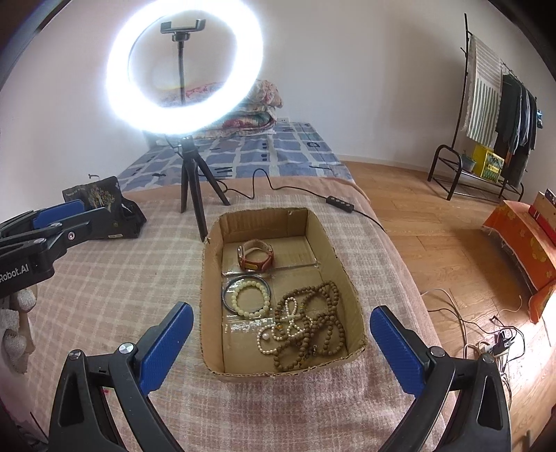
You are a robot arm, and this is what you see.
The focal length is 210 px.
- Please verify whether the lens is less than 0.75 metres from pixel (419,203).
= no
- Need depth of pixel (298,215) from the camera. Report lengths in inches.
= 14.7
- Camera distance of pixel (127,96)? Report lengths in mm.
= 223
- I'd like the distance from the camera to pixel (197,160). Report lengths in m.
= 0.369
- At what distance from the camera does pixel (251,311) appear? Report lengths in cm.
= 28.3
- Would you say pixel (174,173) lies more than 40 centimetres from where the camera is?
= yes
